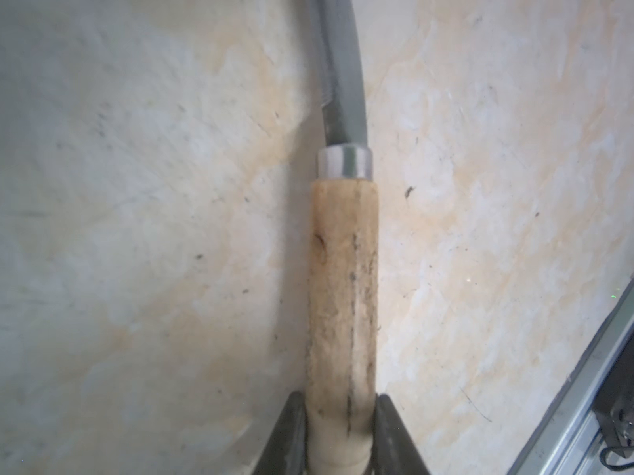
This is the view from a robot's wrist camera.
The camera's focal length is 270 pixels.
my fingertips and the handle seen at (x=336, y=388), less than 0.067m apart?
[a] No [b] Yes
[b]

